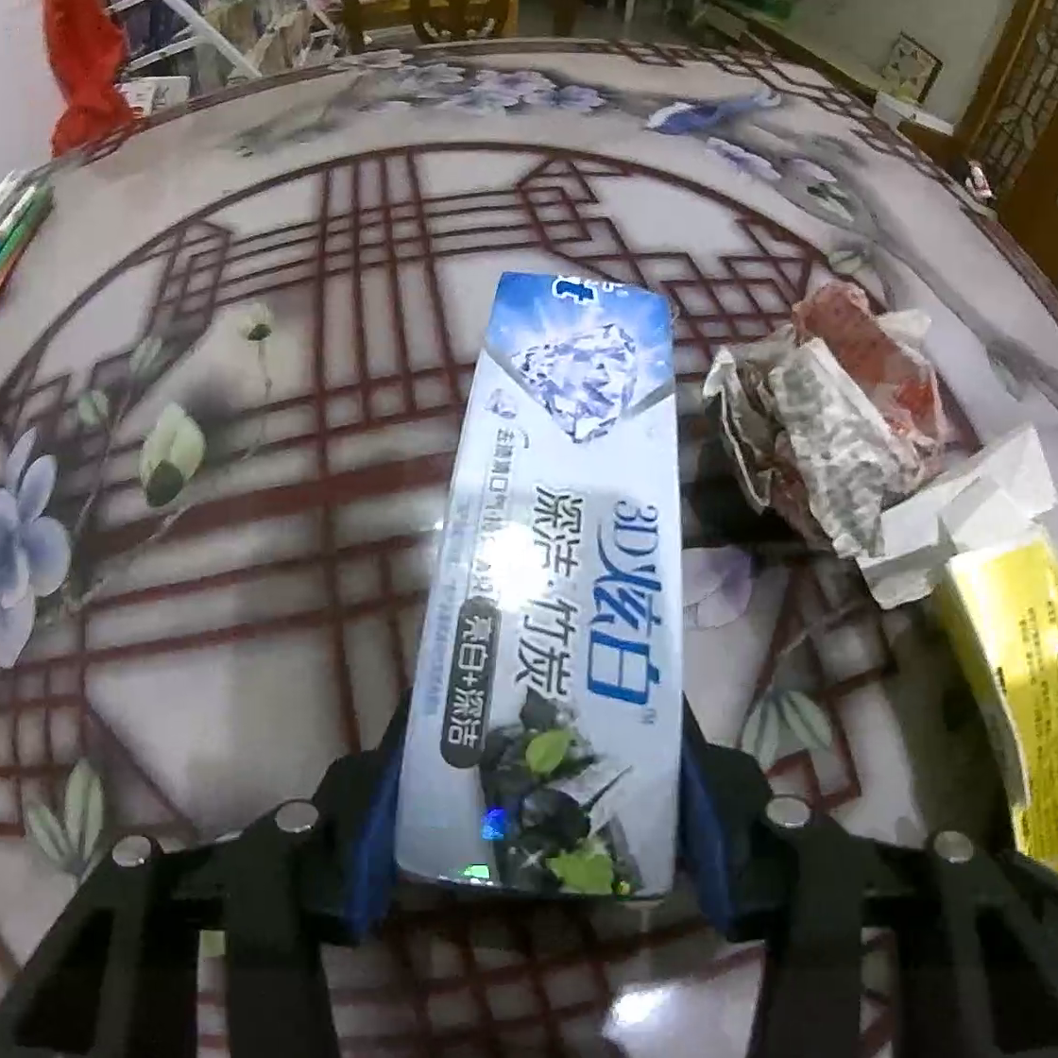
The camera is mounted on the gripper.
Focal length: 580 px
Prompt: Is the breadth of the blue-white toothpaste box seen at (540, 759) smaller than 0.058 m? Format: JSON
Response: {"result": true}

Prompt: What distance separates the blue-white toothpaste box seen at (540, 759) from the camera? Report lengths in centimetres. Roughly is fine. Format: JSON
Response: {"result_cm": 9}

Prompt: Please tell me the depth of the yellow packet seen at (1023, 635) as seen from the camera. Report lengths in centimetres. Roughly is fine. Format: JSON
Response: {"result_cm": 10}

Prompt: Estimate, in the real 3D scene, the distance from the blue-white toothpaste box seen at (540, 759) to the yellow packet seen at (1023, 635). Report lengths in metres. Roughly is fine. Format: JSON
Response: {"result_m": 0.12}

